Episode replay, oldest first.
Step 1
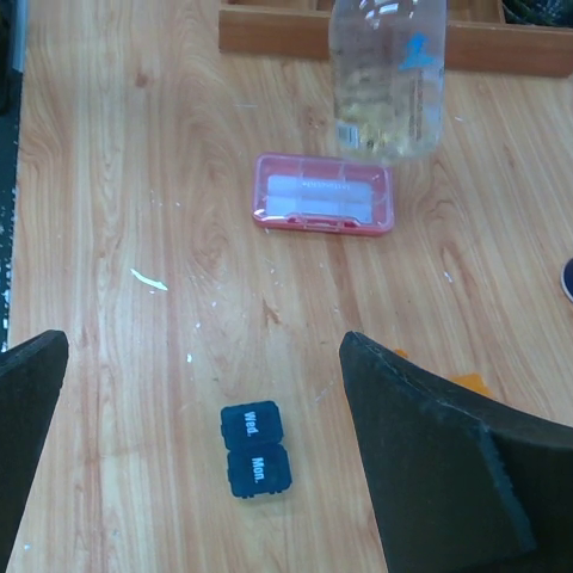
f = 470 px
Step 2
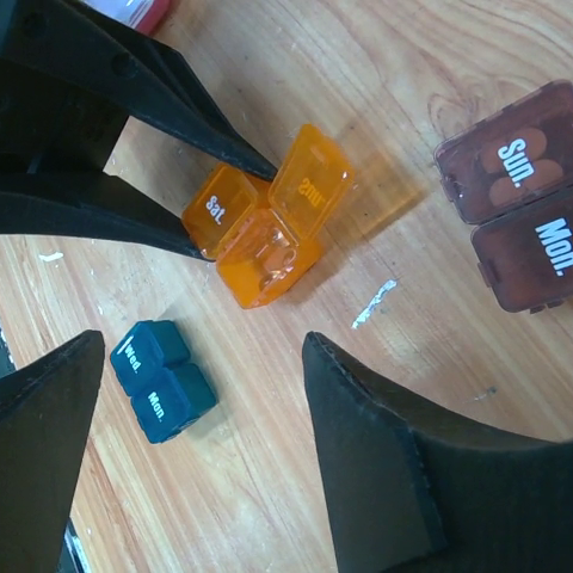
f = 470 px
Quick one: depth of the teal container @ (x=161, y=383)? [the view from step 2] 237 millimetres
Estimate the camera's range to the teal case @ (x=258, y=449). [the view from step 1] 304 millimetres
